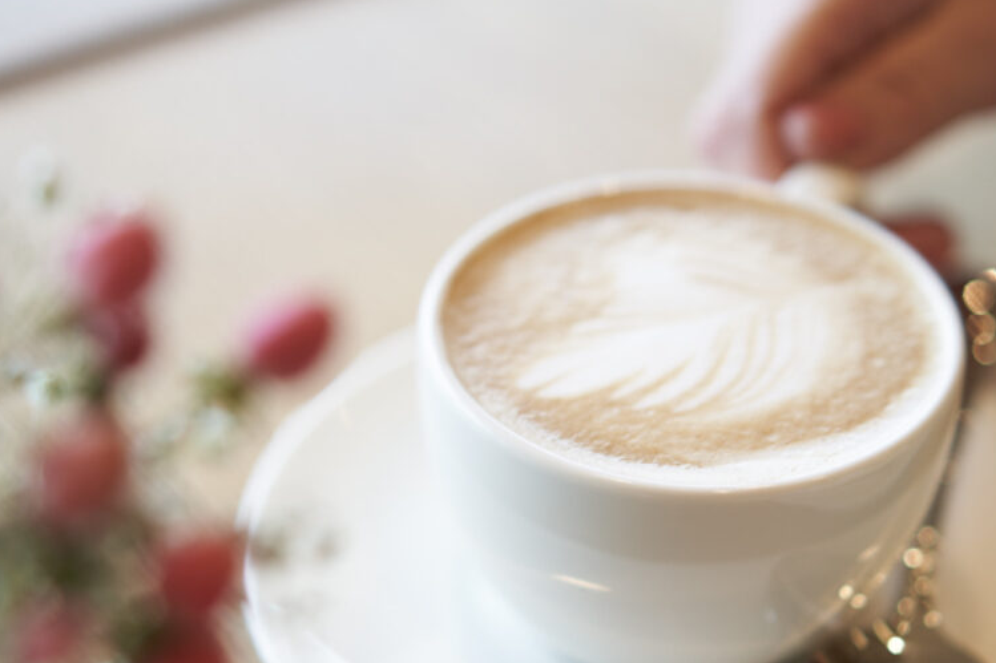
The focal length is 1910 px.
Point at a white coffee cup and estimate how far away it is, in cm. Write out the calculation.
Position in the image: (678, 533)
Edges: (444, 496), (934, 490)
Size in the image = sqrt((934 - 444)^2 + (496 - 490)^2) = 490 px
Actual size: about 8.3 cm
Distance from the camera = focal length * actual size / size in the image = 1910 * 8.3 / 490 = 32.4 cm
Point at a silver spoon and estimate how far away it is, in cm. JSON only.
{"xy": [908, 645], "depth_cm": 34.5}
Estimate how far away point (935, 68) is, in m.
0.469
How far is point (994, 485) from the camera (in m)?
0.386
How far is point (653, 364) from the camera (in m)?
0.345
